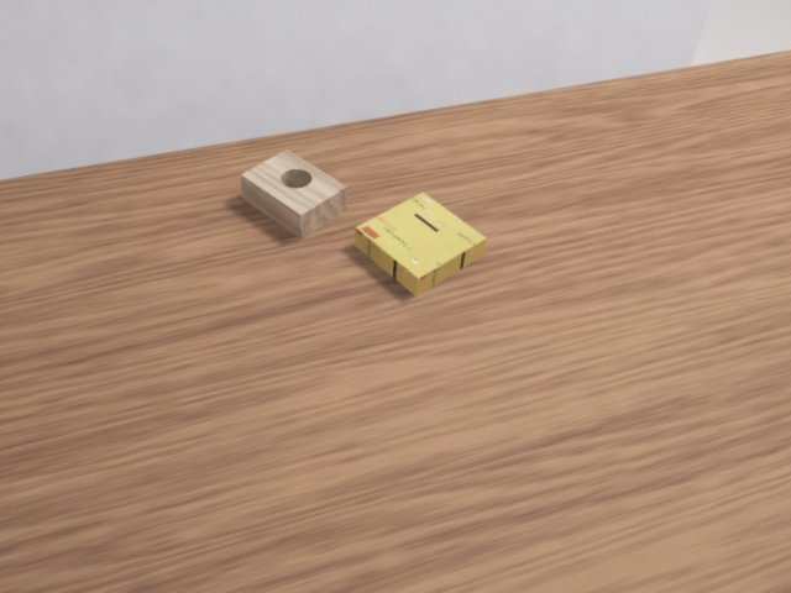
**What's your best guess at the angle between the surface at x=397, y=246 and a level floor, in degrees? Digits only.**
0

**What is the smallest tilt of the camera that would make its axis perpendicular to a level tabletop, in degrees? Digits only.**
45

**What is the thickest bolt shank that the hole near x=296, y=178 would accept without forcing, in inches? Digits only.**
1.1

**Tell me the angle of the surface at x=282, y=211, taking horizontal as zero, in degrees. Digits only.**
89

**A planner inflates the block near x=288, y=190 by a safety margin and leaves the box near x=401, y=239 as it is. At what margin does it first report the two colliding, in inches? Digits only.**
1.5

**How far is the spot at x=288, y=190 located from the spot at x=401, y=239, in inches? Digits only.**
4.5

